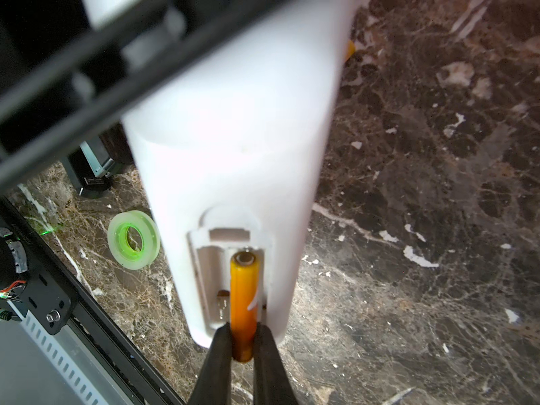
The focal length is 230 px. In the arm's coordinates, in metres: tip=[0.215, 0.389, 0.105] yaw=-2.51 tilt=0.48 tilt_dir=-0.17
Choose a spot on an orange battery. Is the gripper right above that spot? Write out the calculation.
Orange battery: pixel (244, 263)
Going straight down, the gripper lands at: (238, 339)
Gap right in the image ≈ 0.007 m
Gap up in the image ≈ 0.036 m
Image right, in the arm's axes = (cos(yaw), sin(yaw)) = (cos(-2.51), sin(-2.51)) = (-0.807, -0.590)
Image up, in the arm's axes = (-sin(yaw), cos(yaw)) = (0.590, -0.807)
Move = gap right * image right + gap up * image up = 0.007 * (-0.807, -0.590) + 0.036 * (0.590, -0.807) = (0.016, -0.033) m
Goal = tip + move = (0.215, 0.389) + (0.016, -0.033) = (0.231, 0.356) m
Distance to move = sqrt(0.016^2 + (-0.033)^2) = 0.037 m
Lined up (within 0.02 m)? 0.037 >= 0.02, so no
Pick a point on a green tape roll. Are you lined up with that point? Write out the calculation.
Green tape roll: pixel (131, 258)
Going straight down, the gripper lands at: (238, 339)
Gap right in the image ≈ -0.134 m
Gap up in the image ≈ -0.006 m, ignoring height (the point only appears above the landing spot because of the viewpoint)
Image right, in the arm's axes = (cos(yaw), sin(yaw)) = (cos(-2.51), sin(-2.51)) = (-0.807, -0.590)
Image up, in the arm's axes = (-sin(yaw), cos(yaw)) = (0.590, -0.807)
Move = gap right * image right + gap up * image up = -0.134 * (-0.807, -0.590) + (-0.006) * (0.590, -0.807) = (0.105, 0.084) m
Goal = tip + move = (0.215, 0.389) + (0.105, 0.084) = (0.320, 0.473) m
Distance to move = sqrt(0.105^2 + 0.084^2) = 0.134 m
Lined up (within 0.02 m)? 0.134 >= 0.02, so no
